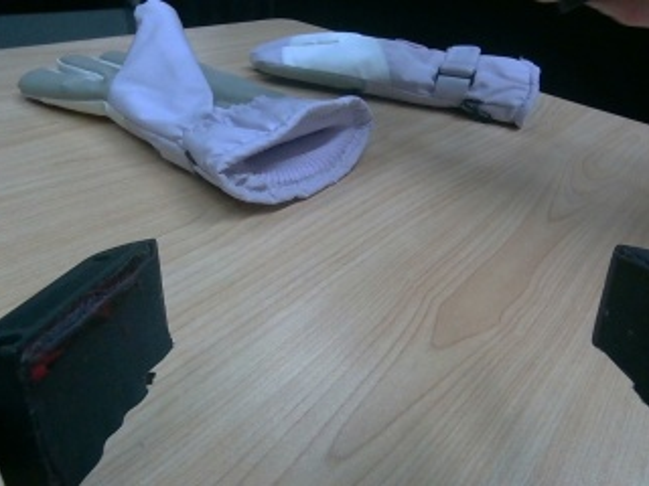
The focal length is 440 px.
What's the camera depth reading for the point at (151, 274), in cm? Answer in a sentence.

Its depth is about 8 cm.

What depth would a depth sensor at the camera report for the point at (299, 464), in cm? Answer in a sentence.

The point at (299, 464) sits about 13 cm away.

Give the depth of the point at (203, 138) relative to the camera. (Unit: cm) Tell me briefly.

23 cm or so.

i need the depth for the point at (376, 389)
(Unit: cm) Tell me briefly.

15 cm from the camera.

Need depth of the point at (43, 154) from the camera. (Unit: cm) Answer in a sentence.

Its depth is about 26 cm.

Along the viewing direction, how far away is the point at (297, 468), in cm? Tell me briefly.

Roughly 13 cm from the viewpoint.

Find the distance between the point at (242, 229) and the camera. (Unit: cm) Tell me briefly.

22 cm, roughly.

